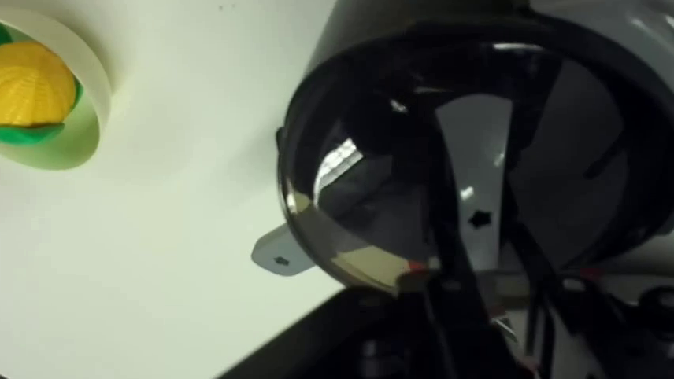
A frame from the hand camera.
Would you say the spot at pixel column 222, row 75 or the spot at pixel column 106, row 134 is farther from the camera? Return JSON. Answer: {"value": "spot at pixel column 106, row 134"}
Would you say the spot at pixel column 325, row 281 or the spot at pixel column 614, row 264 is farther from the camera? Return JSON. Answer: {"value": "spot at pixel column 325, row 281"}
Report the depth value at the spot at pixel column 262, row 24. Give it in mm. Return JSON. Answer: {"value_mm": 250}
how far away is the spot at pixel column 183, row 43 from the camera in this shot
Give it in mm. Return JSON. Answer: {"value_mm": 265}
Please compute the straight-line distance between the spot at pixel column 262, row 24 and the spot at pixel column 614, row 264. Give it in mm. Return JSON. Answer: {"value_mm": 211}
Where along the depth axis is the spot at pixel column 216, row 75, counting from the camera, in mm? Return JSON. Answer: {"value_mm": 273}
